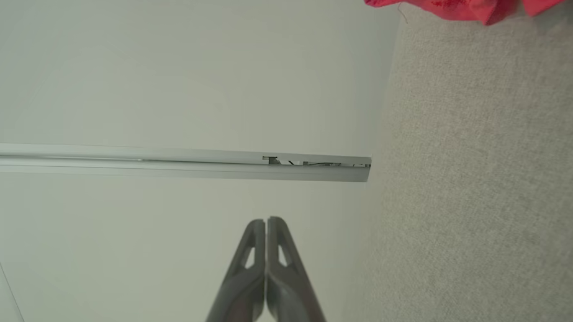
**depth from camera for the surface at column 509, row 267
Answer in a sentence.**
Measured from the camera, the surface at column 509, row 267 is 0.168 meters away.

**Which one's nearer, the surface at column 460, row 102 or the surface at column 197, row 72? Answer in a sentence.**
In the depth comparison of the surface at column 460, row 102 and the surface at column 197, row 72, the closer one is the surface at column 460, row 102.

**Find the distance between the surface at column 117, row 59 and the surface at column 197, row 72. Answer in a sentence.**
A string stretched from the surface at column 117, row 59 to the surface at column 197, row 72 would measure 0.171 meters.

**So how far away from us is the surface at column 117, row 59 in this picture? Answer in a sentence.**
The distance between the lens and the surface at column 117, row 59 is 0.657 meters.

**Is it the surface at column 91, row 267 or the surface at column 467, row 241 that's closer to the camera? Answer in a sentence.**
Comparing the surface at column 91, row 267 with the surface at column 467, row 241, the nearer to the camera is the surface at column 467, row 241.

